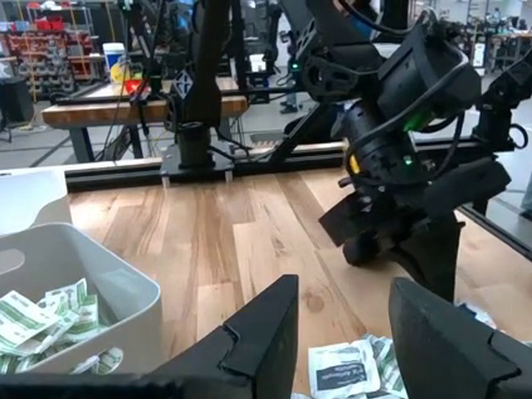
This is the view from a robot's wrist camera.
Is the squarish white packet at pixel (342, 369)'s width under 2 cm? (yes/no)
No

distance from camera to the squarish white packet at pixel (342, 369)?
295 mm.

